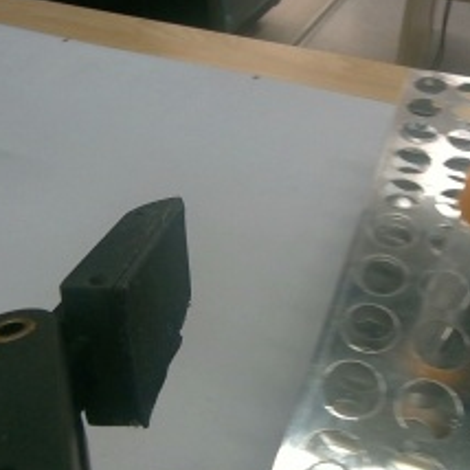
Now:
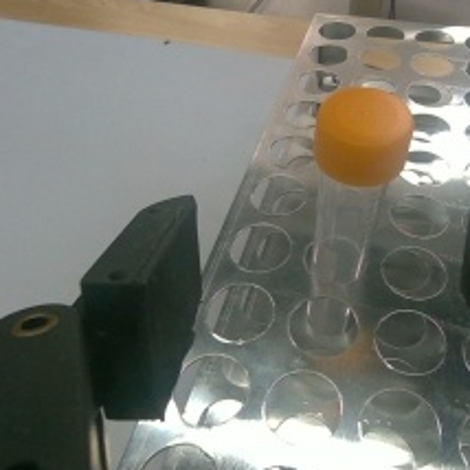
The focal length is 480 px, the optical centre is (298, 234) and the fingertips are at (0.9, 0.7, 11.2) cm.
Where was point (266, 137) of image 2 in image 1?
[378, 179]
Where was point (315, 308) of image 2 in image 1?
[430, 329]
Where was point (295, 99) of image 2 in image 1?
[398, 146]
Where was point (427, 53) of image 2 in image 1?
out of view
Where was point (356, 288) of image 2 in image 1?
[465, 315]
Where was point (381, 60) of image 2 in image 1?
out of view
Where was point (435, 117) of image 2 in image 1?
out of view
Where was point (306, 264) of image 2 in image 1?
[420, 291]
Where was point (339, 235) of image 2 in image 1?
[451, 270]
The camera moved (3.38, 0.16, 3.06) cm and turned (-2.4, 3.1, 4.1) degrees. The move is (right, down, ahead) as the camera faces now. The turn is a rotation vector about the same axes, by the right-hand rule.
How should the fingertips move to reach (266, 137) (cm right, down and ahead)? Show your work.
Match in image 1: (378, 179)
Lens distortion: small
Without the rotation = (378, 179) rotated by (2.4, -3.1, -4.1) degrees = (347, 154)
Parallax in x = 347 - 266 = 81 px
Pixels from centre = 347 - 298 = 49 px
Depth = (focal length · move right - pixels from centre · move ahead) / parallax = (480 · 3.38 - 49 · 3.06) / 81 = (1622.4 - 149.94) / 81 = 1472.46 / 81 = 18.2 cm
Right of the camera = (x - centre x) · depth / focal length = (266 - 298) · 18.2 / 480 = -1.2 cm
Down from the camera = (y - centre y) · depth / focal length = (137 - 234) · 18.2 / 480 = -3.7 cm
From the fingertips = (right, down, depth) - fingertips = (-1.2, -3.7, 18.2) - (0.9, 0.7, 11.2) = (-2.1, -4.4, 7.0) cm
Between the fingers? no
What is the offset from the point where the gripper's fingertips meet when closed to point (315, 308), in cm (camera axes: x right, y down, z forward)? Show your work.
Match in image 1: (430, 329)
Lens distortion: small
Without the rotation = (430, 329) rotated by (2.4, -3.1, -4.1) degrees = (407, 299)
Parallax in x = 407 - 315 = 92 px
Pixels from centre = 407 - 298 = 109 px
Depth = (focal length · move right - pixels from centre · move ahead) / parallax = (480 · 3.38 - 109 · 3.06) / 92 = (1622.4 - 333.54) / 92 = 1288.86 / 92 = 14.0 cm
Right of the camera = (x - centre x) · depth / focal length = (315 - 298) · 14.0 / 480 = 0.5 cm
Down from the camera = (y - centre y) · depth / focal length = (308 - 234) · 14.0 / 480 = 2.2 cm
From the fingertips = (right, down, depth) - fingertips = (0.5, 2.2, 14.0) - (0.9, 0.7, 11.2) = (-0.4, 1.5, 2.8) cm
Between the fingers? no
